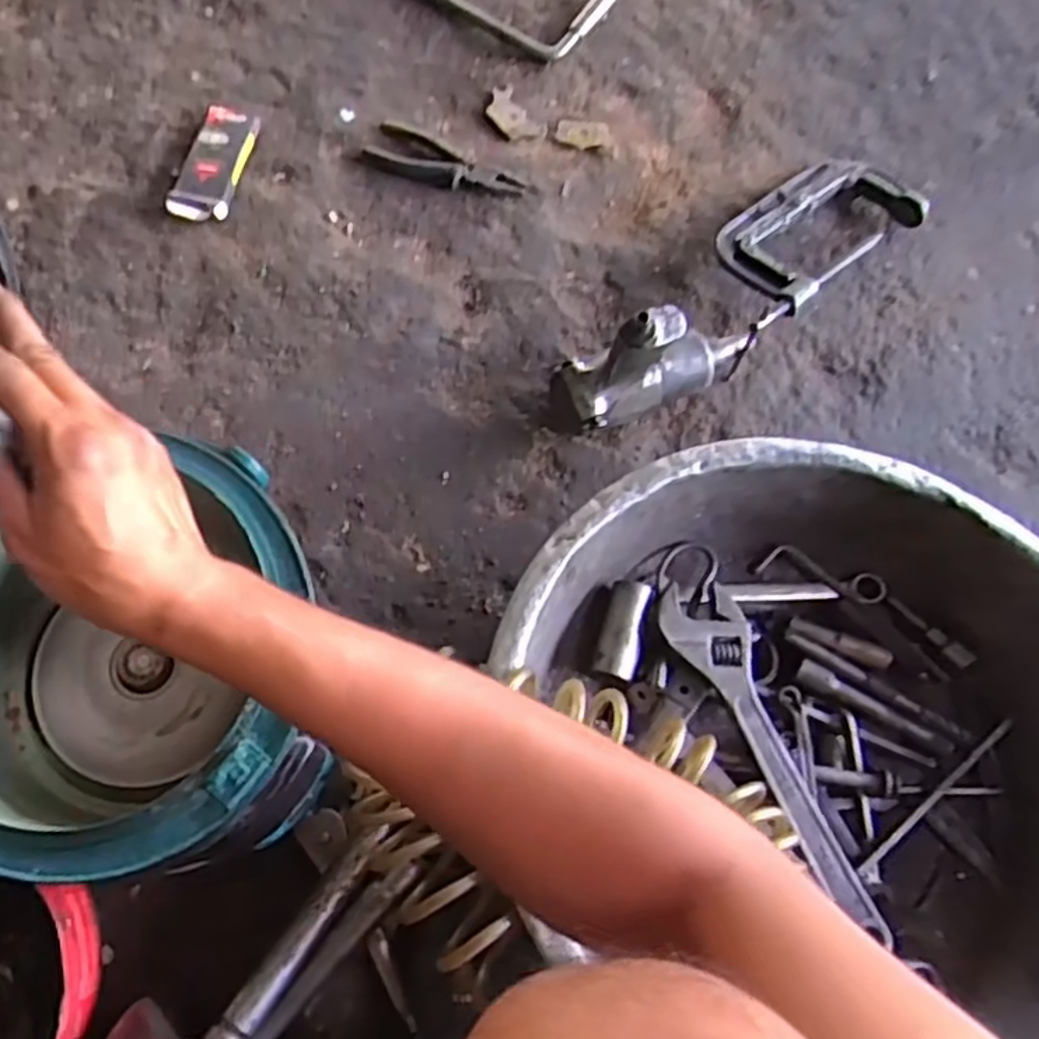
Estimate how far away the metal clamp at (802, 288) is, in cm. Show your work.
Opposite edges: (723, 375), (927, 214)
Real span across the view ≈ 25.9 cm
Span in pixels = √((927 − 723)² + (375 − 214)²) = 260 px
Focal length ≈ 830 px
Distance = focal length × real span ÷ span in pixels = 830 × 25.9 ÷ 260 = 82.7 cm
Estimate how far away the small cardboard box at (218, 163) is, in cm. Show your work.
Opposite edges: (234, 108), (191, 221)
Real span across the view ≈ 12.9 cm
Span in pixels = √((234 − 191)² + (221 − 108)²) = 121 px
Distance = focal length × real span ÷ span in pixels = 830 × 12.9 ÷ 121 = 88.5 cm
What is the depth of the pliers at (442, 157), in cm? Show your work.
Opposite edges: (379, 130), (530, 188)
Real span across the view ≈ 17.3 cm
Span in pixels = √((530 − 379)² + (188 − 130)²) = 162 px
Distance = focal length × real span ÷ span in pixels = 830 × 17.3 ÷ 162 = 88.6 cm
